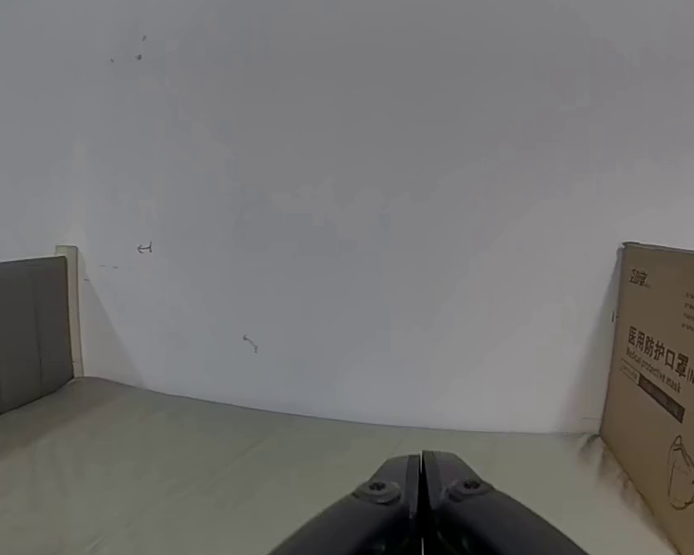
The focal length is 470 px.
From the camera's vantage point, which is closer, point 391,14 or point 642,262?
point 642,262

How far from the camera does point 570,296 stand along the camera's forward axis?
106.0cm

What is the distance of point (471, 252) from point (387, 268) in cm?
20.7

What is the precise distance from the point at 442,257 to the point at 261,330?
1.641 feet

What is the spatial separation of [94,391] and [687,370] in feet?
4.688

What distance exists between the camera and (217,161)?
120.1 cm

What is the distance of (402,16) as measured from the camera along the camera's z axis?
3.491 feet

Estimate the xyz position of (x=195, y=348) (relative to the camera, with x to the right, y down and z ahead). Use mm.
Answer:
(-422, 195, 1268)

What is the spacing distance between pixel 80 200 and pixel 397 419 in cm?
111.7

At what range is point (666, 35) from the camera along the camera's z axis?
0.920 m

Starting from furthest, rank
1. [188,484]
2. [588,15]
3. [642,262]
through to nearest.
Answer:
[588,15], [642,262], [188,484]

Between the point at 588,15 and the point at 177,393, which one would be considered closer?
the point at 588,15

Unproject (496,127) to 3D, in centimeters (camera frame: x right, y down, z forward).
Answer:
(35.1, -36.0, 105.1)

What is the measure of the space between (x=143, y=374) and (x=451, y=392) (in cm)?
87.7

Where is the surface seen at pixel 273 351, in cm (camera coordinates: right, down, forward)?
(-19.5, 19.3, 122.1)

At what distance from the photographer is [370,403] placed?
118.4 cm

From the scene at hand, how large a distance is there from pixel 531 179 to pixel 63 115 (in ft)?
4.612

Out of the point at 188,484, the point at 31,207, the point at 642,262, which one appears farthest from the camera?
the point at 31,207

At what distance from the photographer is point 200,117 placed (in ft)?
3.931

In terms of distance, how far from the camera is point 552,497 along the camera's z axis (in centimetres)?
78.6

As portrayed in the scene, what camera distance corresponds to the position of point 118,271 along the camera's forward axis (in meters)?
1.296

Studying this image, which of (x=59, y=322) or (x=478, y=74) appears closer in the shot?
(x=478, y=74)

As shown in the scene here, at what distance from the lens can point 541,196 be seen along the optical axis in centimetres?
104.7
